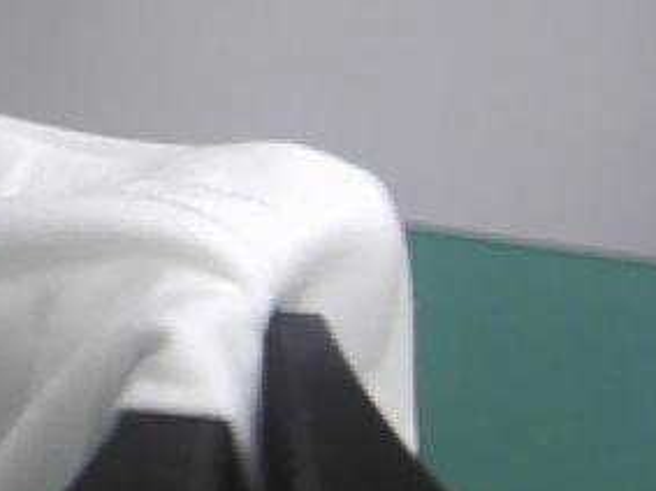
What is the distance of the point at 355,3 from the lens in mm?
661

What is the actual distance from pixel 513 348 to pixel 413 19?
20.7 cm

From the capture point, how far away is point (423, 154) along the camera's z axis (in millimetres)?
613

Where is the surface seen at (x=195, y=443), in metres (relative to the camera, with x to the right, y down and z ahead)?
(-0.011, 0.016, 0.093)

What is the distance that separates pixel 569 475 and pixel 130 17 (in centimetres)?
32.9

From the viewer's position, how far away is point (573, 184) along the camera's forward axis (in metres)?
0.62

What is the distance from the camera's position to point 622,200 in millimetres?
615

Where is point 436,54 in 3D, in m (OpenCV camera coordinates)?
(0.062, -0.108, 0.650)

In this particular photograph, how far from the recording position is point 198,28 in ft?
2.08

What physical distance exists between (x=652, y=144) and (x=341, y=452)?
0.58 m

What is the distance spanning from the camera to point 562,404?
552 mm

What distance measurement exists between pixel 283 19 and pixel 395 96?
8.0 cm

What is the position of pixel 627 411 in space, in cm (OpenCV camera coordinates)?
(13.5, 7.4, 55.5)

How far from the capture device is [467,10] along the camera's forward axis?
669 mm

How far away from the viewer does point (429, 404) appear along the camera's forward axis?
0.54 meters

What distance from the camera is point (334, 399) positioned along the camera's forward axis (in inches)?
3.99
